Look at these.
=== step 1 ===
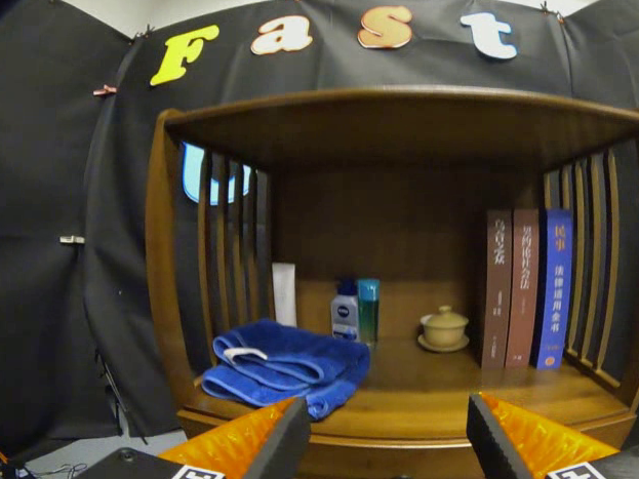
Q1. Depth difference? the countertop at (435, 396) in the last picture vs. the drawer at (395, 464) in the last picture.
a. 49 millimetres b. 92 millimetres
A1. b. 92 millimetres

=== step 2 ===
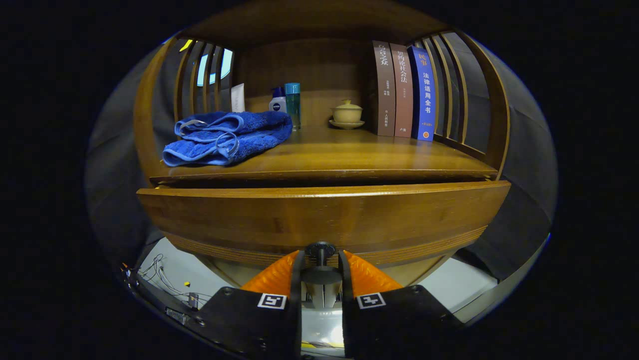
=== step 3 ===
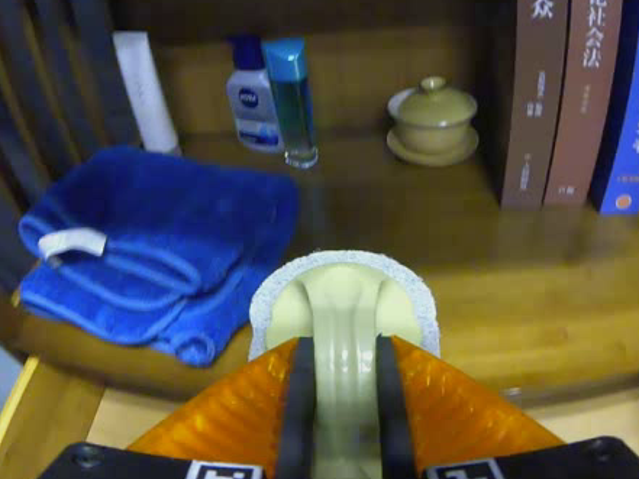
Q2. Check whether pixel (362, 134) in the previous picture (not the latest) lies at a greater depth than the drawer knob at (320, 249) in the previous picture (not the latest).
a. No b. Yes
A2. b. Yes

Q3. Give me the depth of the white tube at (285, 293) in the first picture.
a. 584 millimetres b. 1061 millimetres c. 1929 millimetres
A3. a. 584 millimetres

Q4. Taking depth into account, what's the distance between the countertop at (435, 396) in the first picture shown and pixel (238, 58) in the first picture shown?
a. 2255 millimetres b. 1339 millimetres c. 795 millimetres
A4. b. 1339 millimetres

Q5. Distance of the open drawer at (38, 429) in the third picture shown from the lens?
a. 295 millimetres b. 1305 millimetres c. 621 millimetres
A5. a. 295 millimetres

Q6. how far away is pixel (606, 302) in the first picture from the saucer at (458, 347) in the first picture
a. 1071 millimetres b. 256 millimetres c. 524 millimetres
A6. b. 256 millimetres

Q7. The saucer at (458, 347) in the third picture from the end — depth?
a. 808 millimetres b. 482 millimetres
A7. b. 482 millimetres

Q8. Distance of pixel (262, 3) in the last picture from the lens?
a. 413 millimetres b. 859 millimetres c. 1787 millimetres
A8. a. 413 millimetres

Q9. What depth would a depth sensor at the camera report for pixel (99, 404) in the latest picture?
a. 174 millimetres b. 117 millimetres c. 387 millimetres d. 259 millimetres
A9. c. 387 millimetres

